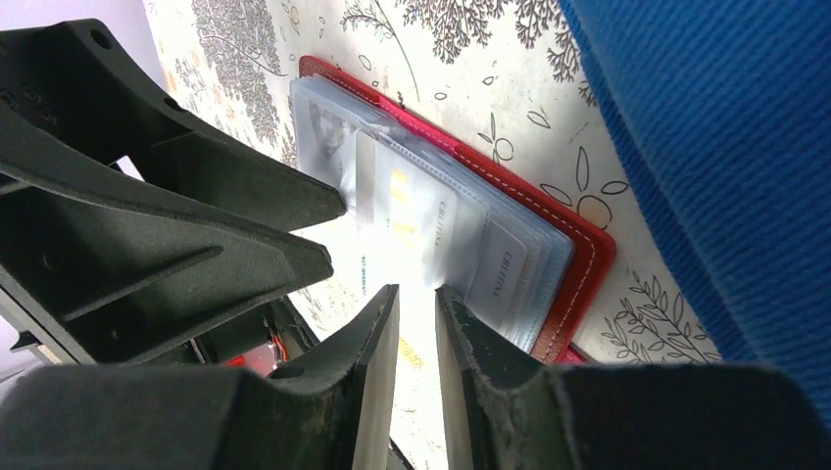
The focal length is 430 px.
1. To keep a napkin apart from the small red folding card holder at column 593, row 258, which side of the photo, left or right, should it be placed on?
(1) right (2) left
2
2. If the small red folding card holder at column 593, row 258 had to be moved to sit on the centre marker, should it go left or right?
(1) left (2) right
1
